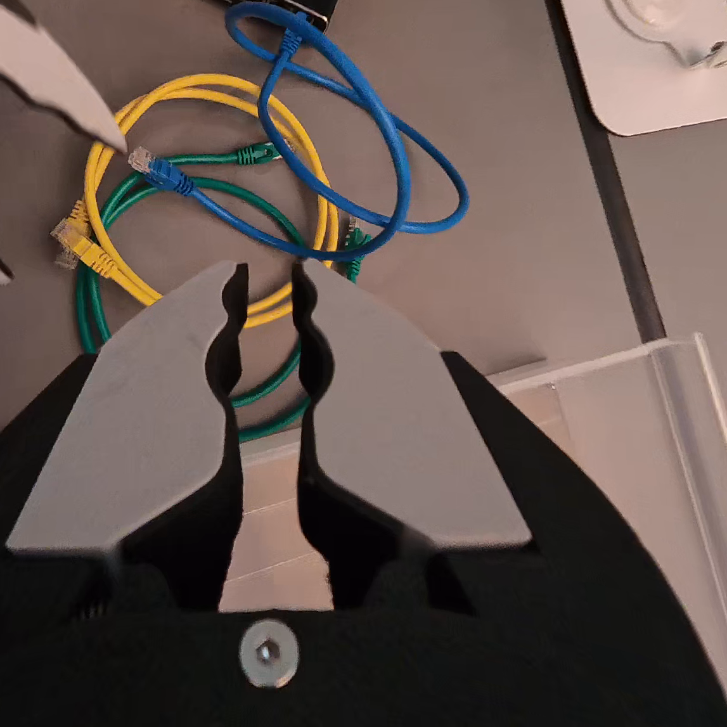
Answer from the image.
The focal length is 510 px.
Input: depth from camera for the spot at pixel x=426, y=450
I need it in cm.
Output: Depth: 8.2 cm.
Input: So how far away from us is the spot at pixel x=715, y=171 in this picture (cm)?
Output: Maybe 46.1 cm.
Input: Which is nearer to us in this shot, the spot at pixel x=51, y=171 or the spot at pixel x=112, y=525?
Output: The spot at pixel x=112, y=525, it seems.
Input: how far apart the spot at pixel x=715, y=171 and the spot at pixel x=699, y=551
I need it in cm.
Output: Somewhere around 30.5 cm.
Input: What's the camera depth reading for the spot at pixel x=626, y=382 (cm)?
Output: 42.2 cm, roughly.
Input: Range to the spot at pixel x=534, y=151 (cm)?
Output: Looks like 39.6 cm.
Input: Estimate the camera's range to the spot at pixel x=699, y=551. I need it in cm.
Output: Around 34.9 cm.
Input: Say how far the spot at pixel x=534, y=151 is from the spot at pixel x=426, y=450. I need it in cm.
Output: approx 37.9 cm
